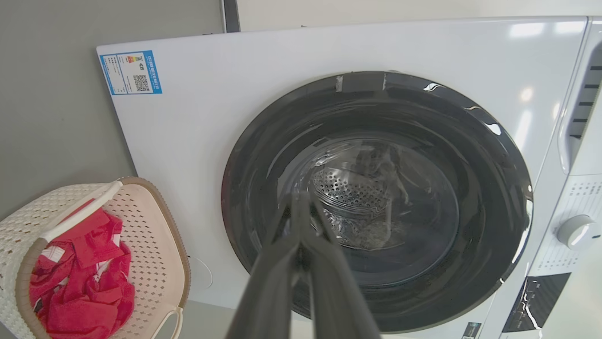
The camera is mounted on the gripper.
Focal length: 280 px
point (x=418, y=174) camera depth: 0.476 m
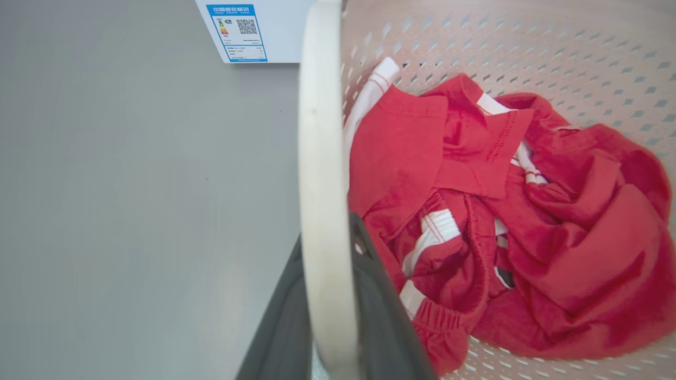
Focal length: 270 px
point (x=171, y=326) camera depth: 0.196 m
